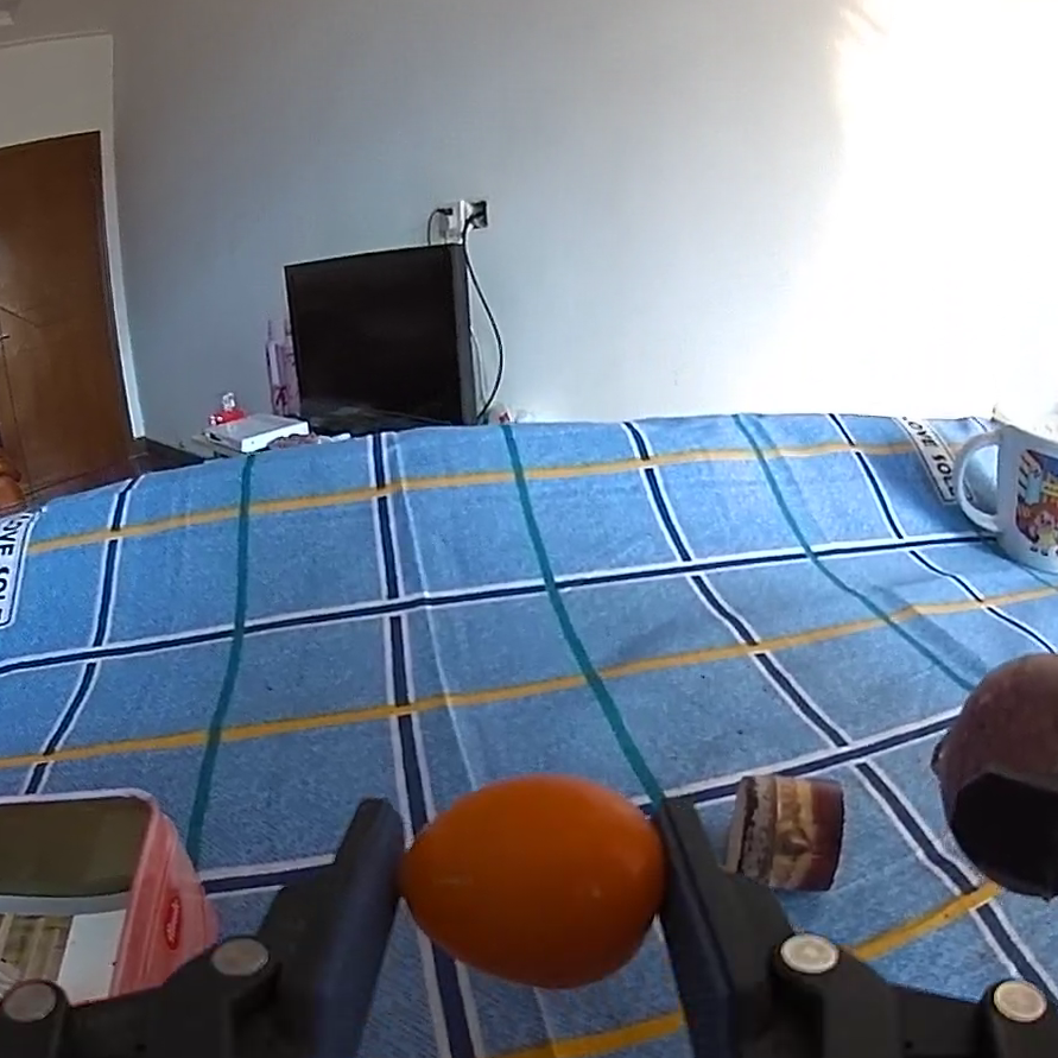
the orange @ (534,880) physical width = 1.4 inches.
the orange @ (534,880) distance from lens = 3.8 inches.
